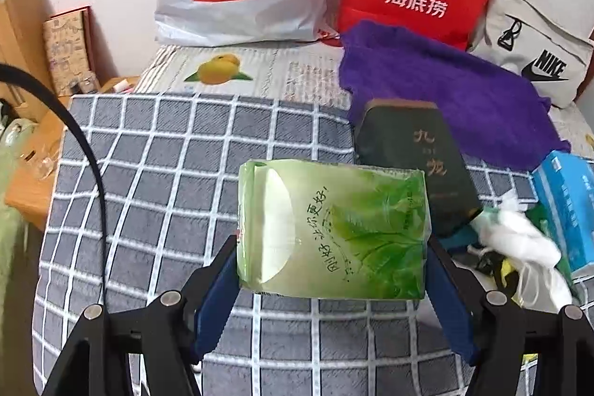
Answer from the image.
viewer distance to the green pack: 99 millimetres.
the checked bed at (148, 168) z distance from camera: 238 millimetres.
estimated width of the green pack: 49 millimetres.
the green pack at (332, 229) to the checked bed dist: 225 millimetres.
